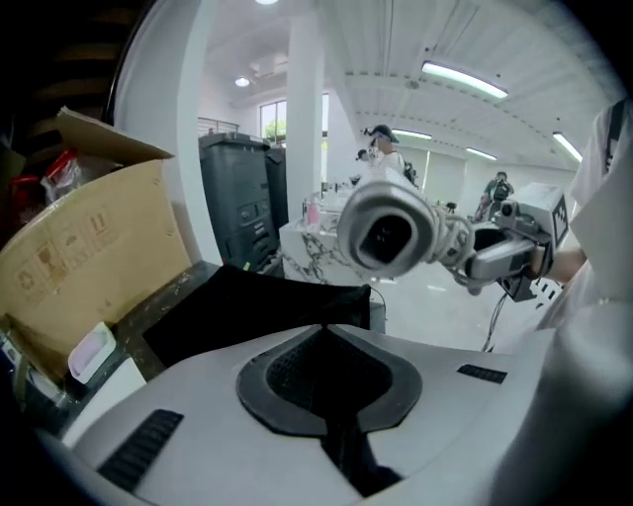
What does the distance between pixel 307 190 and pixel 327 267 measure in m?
0.706

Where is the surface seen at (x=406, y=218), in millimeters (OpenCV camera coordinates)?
(51, -20, 82)

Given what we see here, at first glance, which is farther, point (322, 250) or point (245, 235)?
point (245, 235)

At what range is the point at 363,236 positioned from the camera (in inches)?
3.78

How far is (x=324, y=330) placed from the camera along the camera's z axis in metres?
0.102

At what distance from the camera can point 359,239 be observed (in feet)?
0.320

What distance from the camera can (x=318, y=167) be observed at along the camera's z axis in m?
1.167

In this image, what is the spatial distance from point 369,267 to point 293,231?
67.5cm

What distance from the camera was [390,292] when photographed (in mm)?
1562

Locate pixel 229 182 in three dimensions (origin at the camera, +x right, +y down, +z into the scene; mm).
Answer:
(-523, -402, 737)

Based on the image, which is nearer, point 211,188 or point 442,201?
point 211,188

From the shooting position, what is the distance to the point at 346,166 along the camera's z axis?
4.406 m

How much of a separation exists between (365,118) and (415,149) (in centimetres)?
204.1

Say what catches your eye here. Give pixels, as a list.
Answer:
- bench (170, 295)
- cloth bag (274, 303)

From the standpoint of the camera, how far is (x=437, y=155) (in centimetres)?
372.1

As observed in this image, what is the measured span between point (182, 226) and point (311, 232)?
0.602 meters

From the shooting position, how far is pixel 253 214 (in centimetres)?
96.5

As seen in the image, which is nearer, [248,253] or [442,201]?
[248,253]
